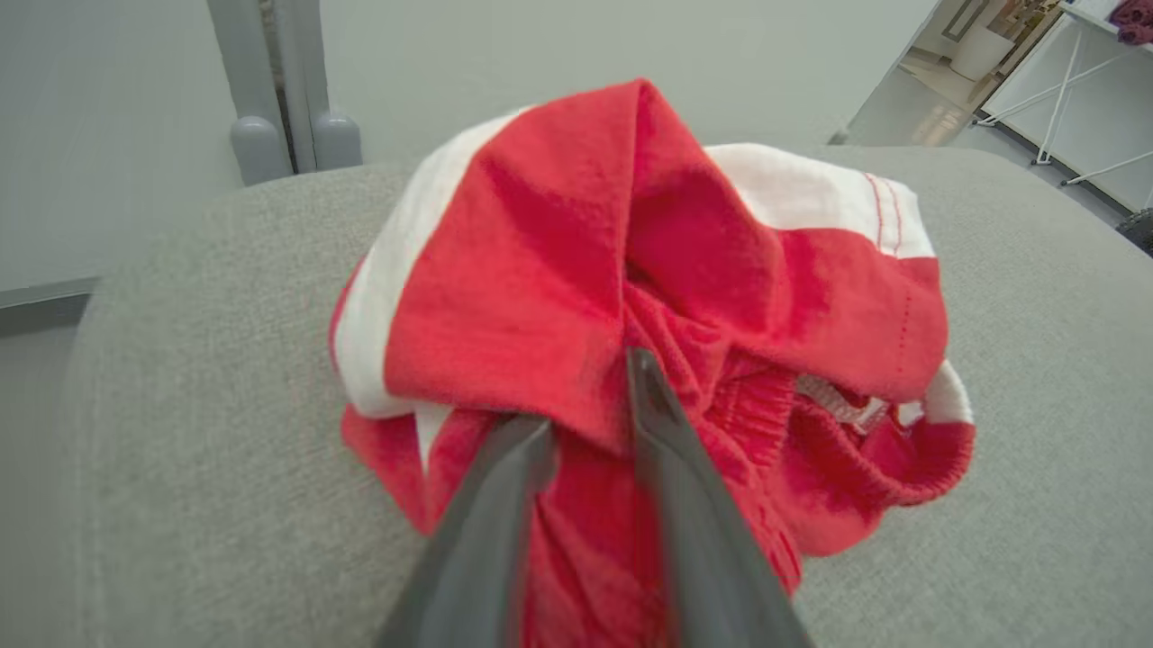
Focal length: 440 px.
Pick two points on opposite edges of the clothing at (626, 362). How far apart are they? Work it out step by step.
Actual size ≈ 17.5 cm
Edges: (357, 453), (935, 258)
Size in pixels = √((935 − 357)² + (453 − 258)²) = 610 px
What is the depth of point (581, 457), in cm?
8.8
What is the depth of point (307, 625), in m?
0.10
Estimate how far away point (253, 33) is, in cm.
35.2
